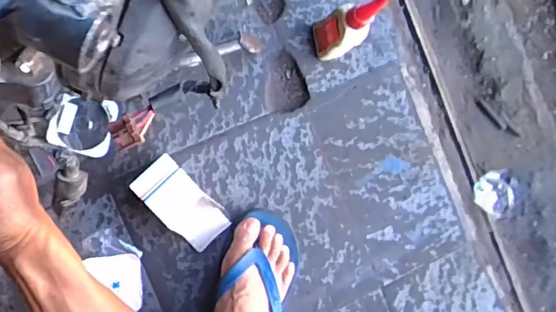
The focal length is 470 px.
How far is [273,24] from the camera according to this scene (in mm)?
680

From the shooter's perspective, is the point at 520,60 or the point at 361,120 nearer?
the point at 361,120

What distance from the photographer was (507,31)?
2.632 feet

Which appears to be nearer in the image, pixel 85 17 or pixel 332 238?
pixel 85 17

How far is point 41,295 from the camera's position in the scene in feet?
1.15

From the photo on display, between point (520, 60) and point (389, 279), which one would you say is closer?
point (389, 279)

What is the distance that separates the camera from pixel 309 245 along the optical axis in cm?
68.0

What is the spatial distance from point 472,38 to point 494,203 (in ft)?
0.86

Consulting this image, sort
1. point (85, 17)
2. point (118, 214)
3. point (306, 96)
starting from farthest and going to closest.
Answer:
point (306, 96), point (118, 214), point (85, 17)

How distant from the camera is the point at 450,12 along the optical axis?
2.609ft

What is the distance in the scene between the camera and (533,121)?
807mm

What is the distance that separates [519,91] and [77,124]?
68.0 centimetres

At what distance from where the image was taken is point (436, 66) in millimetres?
772

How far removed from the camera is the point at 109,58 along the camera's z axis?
0.999 feet

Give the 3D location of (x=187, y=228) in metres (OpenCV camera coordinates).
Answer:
(-0.121, 0.096, 0.620)

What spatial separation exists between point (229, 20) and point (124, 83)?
1.194 ft

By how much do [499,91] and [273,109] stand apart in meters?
0.38

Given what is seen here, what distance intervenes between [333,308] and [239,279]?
0.17 m

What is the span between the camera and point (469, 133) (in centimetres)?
77.3

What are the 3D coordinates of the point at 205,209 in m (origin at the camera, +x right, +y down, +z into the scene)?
(-0.099, 0.072, 0.639)

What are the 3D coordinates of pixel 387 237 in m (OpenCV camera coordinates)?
(0.159, 0.119, 0.710)

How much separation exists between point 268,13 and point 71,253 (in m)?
0.45

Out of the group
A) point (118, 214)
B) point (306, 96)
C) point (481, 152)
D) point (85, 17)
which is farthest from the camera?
point (481, 152)
